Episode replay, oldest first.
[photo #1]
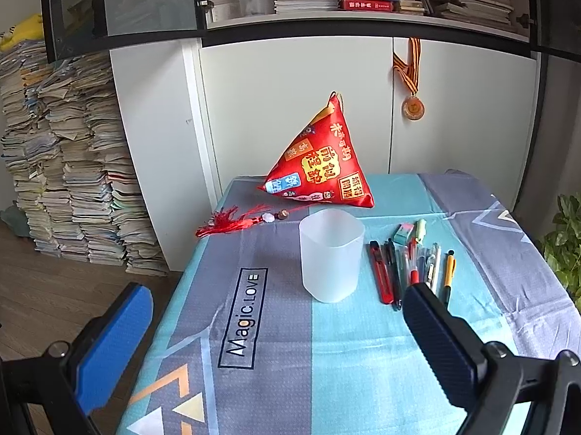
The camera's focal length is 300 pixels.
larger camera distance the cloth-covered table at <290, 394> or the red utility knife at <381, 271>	The red utility knife
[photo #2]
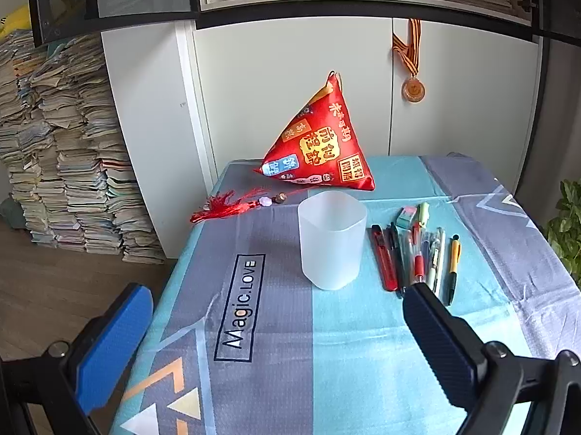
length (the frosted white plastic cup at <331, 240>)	4.6in
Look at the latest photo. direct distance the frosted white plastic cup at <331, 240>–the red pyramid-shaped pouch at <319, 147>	8.2in
